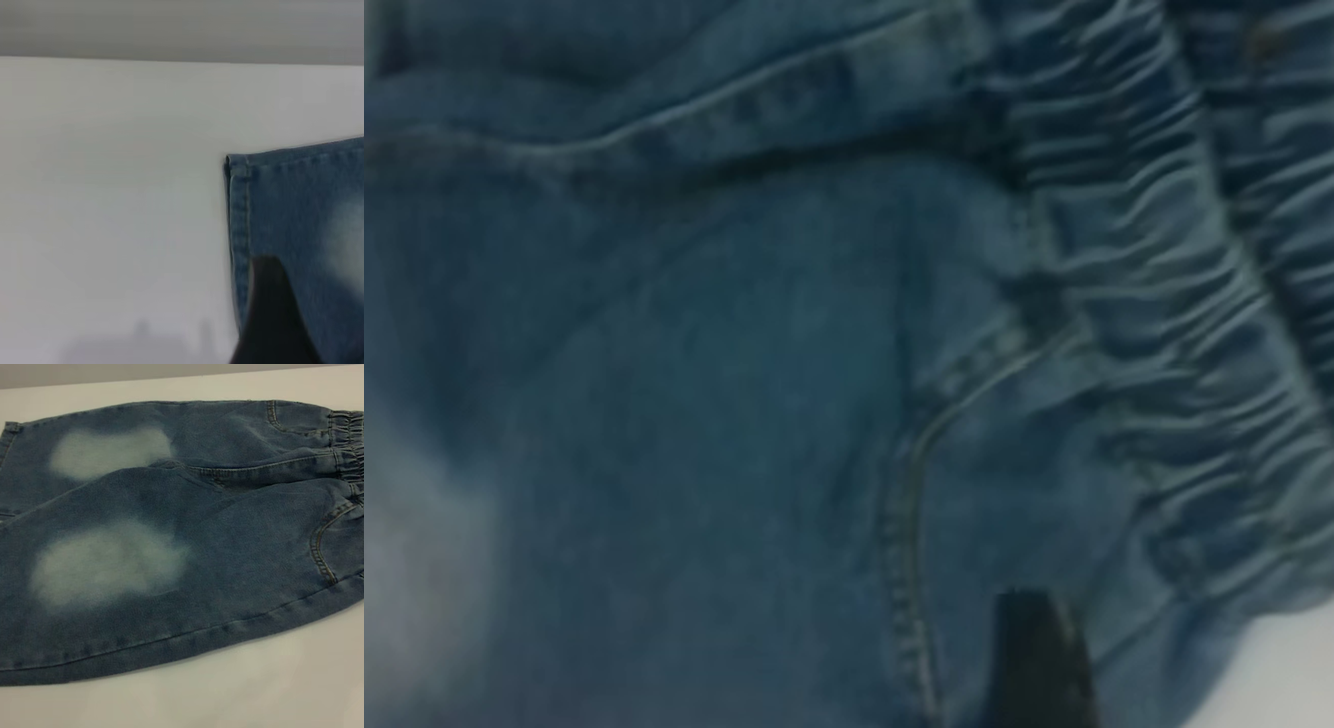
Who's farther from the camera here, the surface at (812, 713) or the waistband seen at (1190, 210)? surface at (812, 713)
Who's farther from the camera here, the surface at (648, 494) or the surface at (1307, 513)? surface at (648, 494)
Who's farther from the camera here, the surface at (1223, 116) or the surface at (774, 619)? surface at (774, 619)
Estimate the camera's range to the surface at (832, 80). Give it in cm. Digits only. 26.8
